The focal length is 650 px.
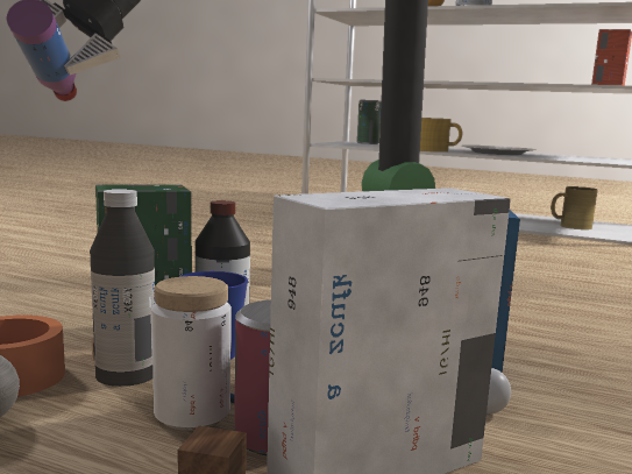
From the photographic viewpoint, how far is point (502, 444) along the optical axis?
0.54 meters

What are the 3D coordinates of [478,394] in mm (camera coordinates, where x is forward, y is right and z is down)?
(495, 125, 121)

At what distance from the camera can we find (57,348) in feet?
2.06

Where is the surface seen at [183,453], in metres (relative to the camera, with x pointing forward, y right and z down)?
(0.442, -0.091, 0.148)

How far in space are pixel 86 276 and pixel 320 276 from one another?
2.367 ft

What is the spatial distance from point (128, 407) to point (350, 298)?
0.28 m

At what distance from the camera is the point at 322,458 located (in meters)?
0.42

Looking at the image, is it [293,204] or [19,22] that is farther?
[19,22]

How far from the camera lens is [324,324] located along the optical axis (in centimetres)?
40.0

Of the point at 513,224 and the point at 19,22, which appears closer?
the point at 513,224

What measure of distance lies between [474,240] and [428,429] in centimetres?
14.1

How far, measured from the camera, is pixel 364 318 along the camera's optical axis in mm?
418

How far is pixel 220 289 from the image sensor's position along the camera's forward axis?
1.764ft

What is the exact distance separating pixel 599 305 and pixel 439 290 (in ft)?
2.05

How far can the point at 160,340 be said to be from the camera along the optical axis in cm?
53.1

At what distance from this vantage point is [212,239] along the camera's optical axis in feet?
2.50
